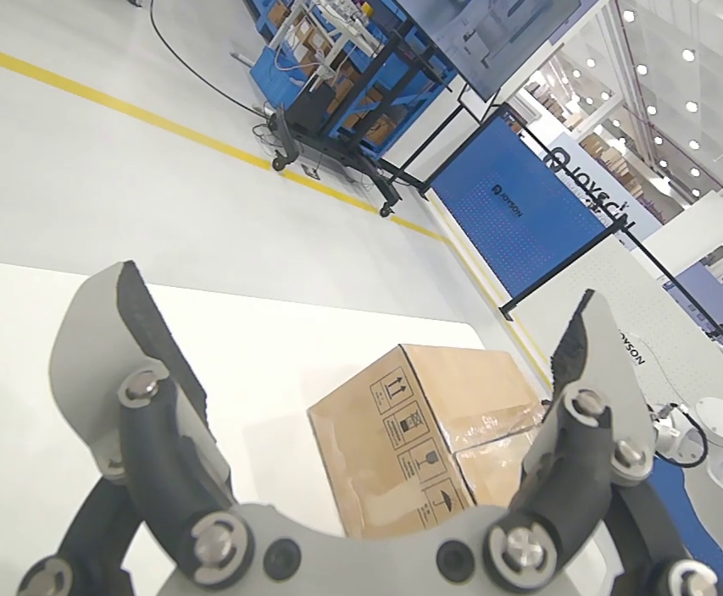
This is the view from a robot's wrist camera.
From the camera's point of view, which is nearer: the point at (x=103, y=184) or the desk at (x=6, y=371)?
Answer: desk at (x=6, y=371)
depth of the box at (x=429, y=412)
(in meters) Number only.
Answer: 0.39
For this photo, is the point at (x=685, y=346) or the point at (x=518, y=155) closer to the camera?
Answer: point at (x=685, y=346)
